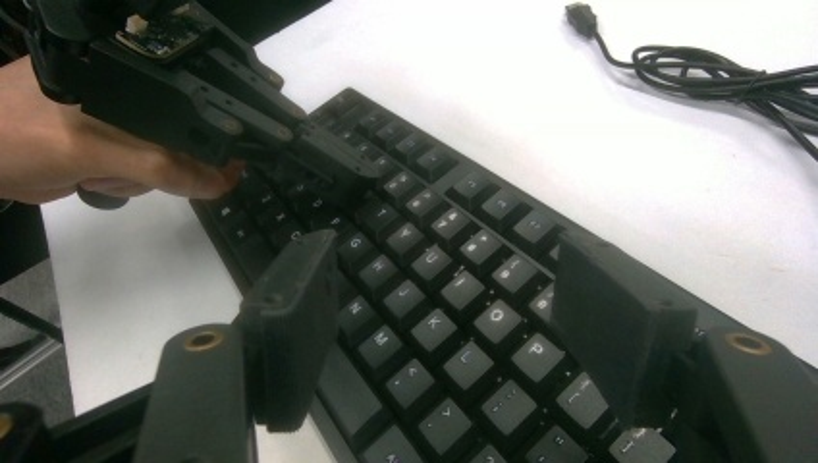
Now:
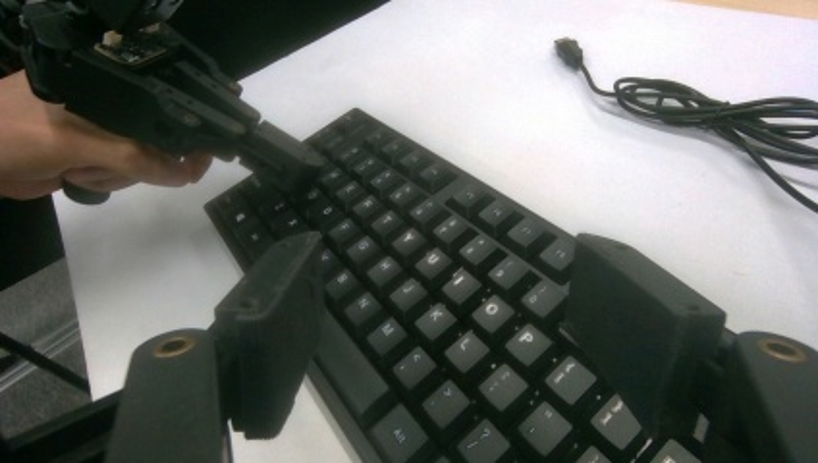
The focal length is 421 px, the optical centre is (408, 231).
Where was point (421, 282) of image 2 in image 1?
[418, 284]
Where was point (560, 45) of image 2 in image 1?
[572, 11]
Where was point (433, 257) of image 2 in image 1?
[431, 255]
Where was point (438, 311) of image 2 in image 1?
[437, 318]
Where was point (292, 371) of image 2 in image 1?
on the gripper
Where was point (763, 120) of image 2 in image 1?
[804, 91]
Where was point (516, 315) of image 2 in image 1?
[522, 322]
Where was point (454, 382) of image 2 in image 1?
[454, 399]
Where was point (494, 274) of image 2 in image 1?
[499, 275]
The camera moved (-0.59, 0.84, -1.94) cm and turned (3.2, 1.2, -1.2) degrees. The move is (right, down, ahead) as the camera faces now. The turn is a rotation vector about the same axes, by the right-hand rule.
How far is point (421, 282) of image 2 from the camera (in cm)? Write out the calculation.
In image 1: (418, 284)
Lens distortion: small
Without the rotation = (418, 284) rotated by (-3.2, -1.2, 1.2) degrees = (408, 308)
Shift in y = 308 - 282 = 26 px
Pixels from centre = 308 - 231 = 77 px
Depth = (focal length * move down - pixels from centre * move ahead) / shift = (421 * 0.84 - 77 * (-1.94)) / 26 = (353.64 - (-149.38)) / 26 = 503.02 / 26 = 19.3 cm
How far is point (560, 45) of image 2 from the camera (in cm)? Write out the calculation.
In image 1: (572, 11)
Lens distortion: small
Without the rotation = (572, 11) rotated by (-3.2, -1.2, 1.2) degrees = (562, 45)
Shift in x = 562 - 560 = 2 px, too small to triangulate
Estimated depth: about 32.9 cm
